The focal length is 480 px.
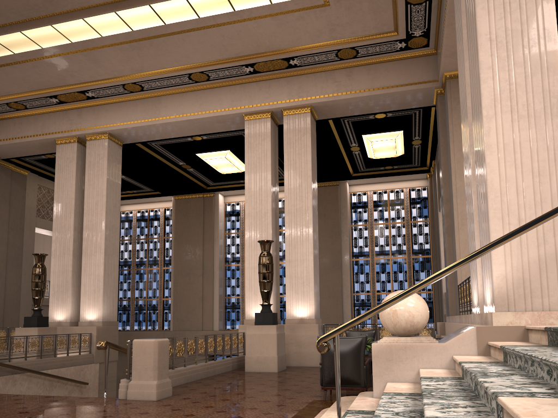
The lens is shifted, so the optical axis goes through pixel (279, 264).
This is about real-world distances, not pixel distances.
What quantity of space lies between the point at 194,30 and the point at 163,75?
2081 millimetres

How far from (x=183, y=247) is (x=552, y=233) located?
16853 mm

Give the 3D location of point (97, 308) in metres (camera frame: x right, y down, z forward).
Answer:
(-4.88, 1.19, 12.93)

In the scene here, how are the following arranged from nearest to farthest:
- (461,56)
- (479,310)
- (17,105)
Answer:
(479,310)
(461,56)
(17,105)

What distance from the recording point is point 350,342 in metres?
6.21

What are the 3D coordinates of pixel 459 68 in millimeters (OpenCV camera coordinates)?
(2360, -2561, 6291)

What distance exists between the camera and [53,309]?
13311 mm

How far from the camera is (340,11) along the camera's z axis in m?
9.81

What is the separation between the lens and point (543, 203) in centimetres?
437

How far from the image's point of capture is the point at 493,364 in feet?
11.3

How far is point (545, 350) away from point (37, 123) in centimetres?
1474

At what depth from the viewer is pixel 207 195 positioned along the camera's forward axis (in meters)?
19.9

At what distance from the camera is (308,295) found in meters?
11.4

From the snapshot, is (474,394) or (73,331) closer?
(474,394)

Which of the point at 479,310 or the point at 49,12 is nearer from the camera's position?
the point at 479,310

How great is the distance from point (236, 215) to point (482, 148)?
15949mm

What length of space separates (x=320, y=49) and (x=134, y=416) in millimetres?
9097

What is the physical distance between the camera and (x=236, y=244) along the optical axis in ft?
65.6

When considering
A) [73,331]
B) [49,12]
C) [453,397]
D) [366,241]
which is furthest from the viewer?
[366,241]

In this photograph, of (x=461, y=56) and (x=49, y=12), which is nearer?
(x=461, y=56)

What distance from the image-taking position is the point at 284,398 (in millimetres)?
6496

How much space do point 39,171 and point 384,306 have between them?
54.4ft

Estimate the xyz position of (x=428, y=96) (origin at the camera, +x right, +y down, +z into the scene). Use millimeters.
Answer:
(3563, -4021, 11477)
